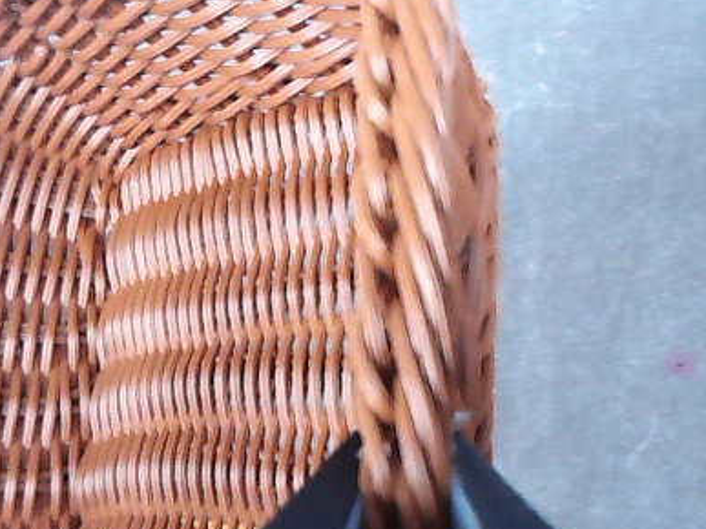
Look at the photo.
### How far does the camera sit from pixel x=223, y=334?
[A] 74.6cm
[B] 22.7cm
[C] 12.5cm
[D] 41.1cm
B

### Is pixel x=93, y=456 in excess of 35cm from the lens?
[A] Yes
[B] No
B

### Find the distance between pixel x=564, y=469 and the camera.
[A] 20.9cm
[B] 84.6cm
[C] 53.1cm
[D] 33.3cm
D

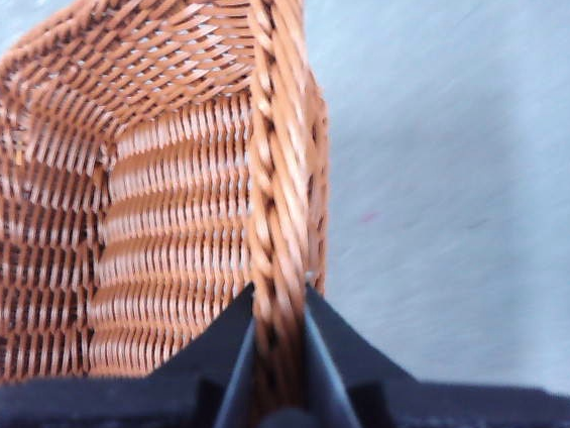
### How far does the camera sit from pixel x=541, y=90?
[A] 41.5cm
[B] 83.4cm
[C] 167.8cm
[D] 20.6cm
A

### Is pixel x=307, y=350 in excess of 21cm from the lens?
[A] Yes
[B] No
B

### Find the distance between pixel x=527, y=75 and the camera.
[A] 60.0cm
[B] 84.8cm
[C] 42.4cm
C

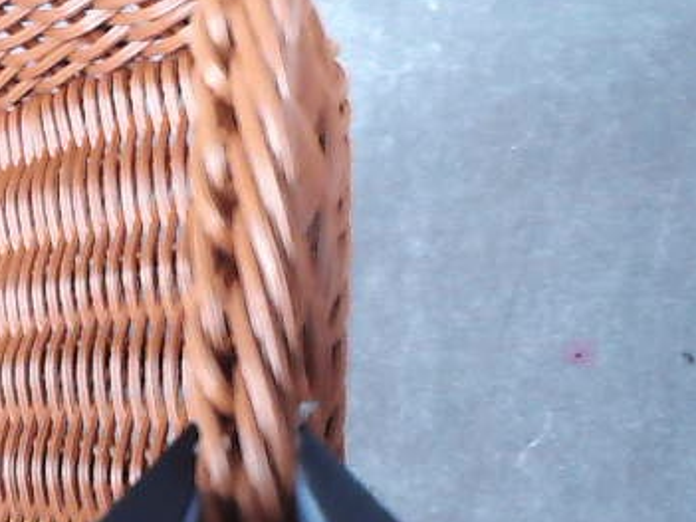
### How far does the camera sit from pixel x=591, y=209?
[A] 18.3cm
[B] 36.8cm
B

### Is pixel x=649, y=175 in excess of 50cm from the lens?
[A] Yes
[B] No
B

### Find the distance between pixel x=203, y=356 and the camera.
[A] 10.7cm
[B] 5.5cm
A

